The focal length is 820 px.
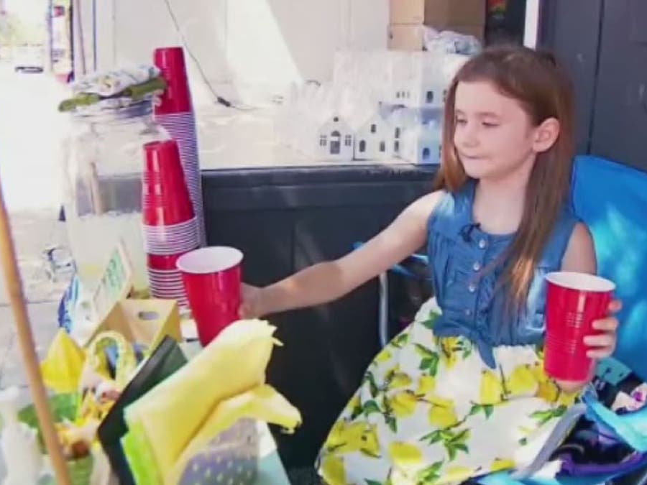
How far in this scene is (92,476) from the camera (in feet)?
2.54

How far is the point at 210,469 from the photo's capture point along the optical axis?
0.84m

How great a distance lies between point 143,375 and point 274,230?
122 centimetres

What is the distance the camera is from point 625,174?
1636 mm

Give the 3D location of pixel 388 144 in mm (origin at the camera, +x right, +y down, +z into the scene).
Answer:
(170, -257, 2129)

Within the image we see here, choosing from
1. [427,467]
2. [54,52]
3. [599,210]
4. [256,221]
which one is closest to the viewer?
[427,467]

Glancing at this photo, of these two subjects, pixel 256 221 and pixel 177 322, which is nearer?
pixel 177 322

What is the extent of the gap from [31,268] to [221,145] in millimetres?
2761

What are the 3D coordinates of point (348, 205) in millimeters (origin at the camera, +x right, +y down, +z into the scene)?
(62, -92, 2045)

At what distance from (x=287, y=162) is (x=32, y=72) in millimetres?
19800

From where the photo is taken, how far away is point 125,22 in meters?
2.97

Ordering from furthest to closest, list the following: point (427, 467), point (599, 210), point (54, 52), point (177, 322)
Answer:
point (54, 52) > point (599, 210) > point (427, 467) > point (177, 322)

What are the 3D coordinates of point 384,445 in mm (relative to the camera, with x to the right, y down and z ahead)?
(109, 360, 1450)

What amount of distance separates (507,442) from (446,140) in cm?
57

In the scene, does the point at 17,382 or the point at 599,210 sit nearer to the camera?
the point at 599,210

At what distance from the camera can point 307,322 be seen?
215 cm

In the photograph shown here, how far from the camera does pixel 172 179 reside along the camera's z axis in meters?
1.41

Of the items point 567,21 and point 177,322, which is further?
point 567,21

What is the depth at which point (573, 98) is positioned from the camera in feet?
4.84

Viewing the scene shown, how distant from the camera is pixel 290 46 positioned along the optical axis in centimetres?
316

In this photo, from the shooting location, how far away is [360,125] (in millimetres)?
2114

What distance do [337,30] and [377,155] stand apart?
1224 mm

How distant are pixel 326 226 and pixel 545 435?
884mm
